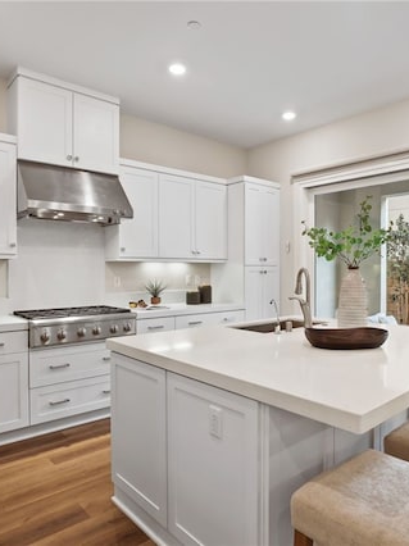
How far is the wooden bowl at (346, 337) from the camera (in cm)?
194.0
